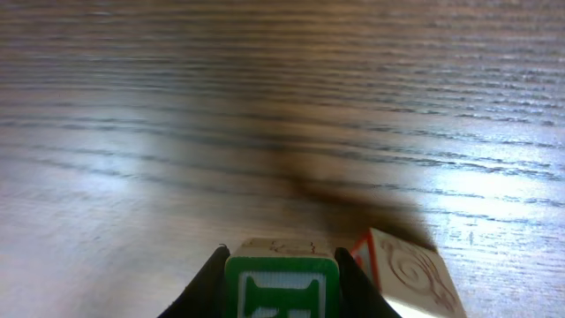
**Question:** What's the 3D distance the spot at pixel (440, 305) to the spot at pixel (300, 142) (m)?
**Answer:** 0.065 metres

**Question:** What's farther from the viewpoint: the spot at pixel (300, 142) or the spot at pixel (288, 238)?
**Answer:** the spot at pixel (288, 238)

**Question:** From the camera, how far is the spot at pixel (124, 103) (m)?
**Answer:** 0.097 metres

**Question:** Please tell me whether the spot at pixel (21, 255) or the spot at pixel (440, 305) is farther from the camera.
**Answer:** the spot at pixel (21, 255)

